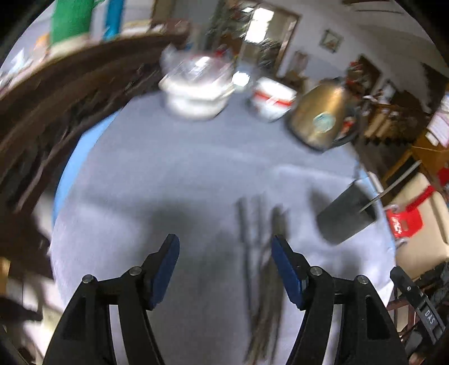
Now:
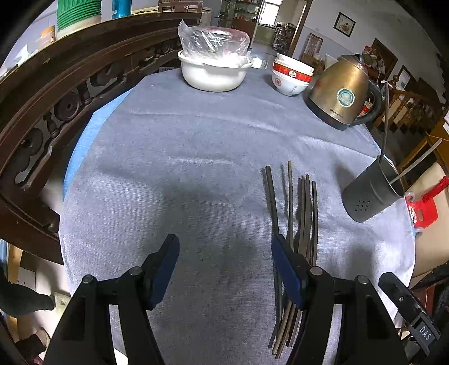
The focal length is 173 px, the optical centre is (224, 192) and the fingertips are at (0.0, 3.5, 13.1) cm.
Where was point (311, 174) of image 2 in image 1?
[285, 202]
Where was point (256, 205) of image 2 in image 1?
[230, 235]
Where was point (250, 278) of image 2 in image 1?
[226, 299]
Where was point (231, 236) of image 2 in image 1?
[208, 262]
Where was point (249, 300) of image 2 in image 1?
[225, 318]
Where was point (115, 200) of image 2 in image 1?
[102, 228]
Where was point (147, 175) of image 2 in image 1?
[130, 207]
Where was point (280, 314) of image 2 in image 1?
[254, 332]
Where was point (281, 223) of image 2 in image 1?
[253, 251]
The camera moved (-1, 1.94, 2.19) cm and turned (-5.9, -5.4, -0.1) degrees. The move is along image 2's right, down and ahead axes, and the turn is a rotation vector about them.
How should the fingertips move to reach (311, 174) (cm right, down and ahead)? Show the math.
Match in image 1: (285, 202)
Lens distortion: too large to triangulate
Depth ≈ 27.3 cm
Right of the camera ≈ 15.3 cm
Down from the camera ≈ -3.2 cm
Offset = (right, down, depth) − fingertips = (15.3, -3.2, 27.3) − (0.0, 3.5, 13.1) = (15.3, -6.7, 14.2) cm
Between the fingers? no
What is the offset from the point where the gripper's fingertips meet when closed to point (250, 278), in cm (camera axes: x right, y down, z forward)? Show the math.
Match in image 1: (226, 299)
Lens distortion: too large to triangulate
Depth ≈ 17.5 cm
Right of the camera ≈ 3.0 cm
Down from the camera ≈ 9.5 cm
Offset = (right, down, depth) − fingertips = (3.0, 9.5, 17.5) − (0.0, 3.5, 13.1) = (3.0, 6.0, 4.4) cm
Between the fingers? no
